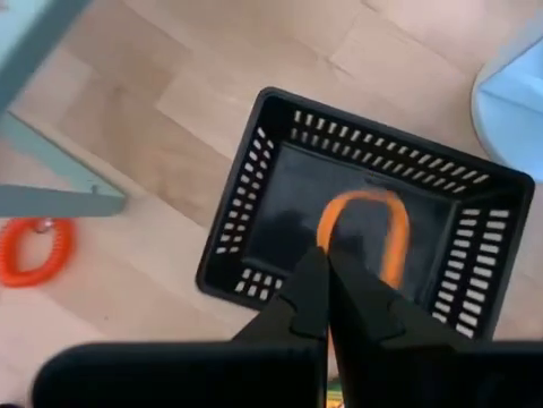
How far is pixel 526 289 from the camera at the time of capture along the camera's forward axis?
23.6cm

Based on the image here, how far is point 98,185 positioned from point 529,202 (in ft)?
0.845

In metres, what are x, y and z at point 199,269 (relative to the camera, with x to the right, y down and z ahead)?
(-0.036, 0.033, 0.189)

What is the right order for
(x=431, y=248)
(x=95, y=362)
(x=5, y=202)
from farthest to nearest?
1. (x=431, y=248)
2. (x=5, y=202)
3. (x=95, y=362)

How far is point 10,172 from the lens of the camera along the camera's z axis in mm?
251

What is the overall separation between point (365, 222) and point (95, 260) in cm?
17.8

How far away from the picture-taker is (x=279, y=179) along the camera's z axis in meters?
0.242

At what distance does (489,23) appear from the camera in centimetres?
24.5

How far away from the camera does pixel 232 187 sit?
0.633 ft

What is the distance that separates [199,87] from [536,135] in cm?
22.8

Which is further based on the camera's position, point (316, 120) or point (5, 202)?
point (316, 120)

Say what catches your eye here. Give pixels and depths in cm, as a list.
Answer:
- black basket (246, 204): 22.1 cm

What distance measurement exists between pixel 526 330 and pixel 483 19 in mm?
215

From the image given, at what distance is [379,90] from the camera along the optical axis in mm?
246

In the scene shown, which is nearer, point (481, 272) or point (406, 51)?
point (481, 272)

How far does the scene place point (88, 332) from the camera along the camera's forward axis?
244mm

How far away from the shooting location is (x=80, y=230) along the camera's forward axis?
0.248 meters

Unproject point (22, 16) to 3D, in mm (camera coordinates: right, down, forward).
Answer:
(-74, -56, 113)
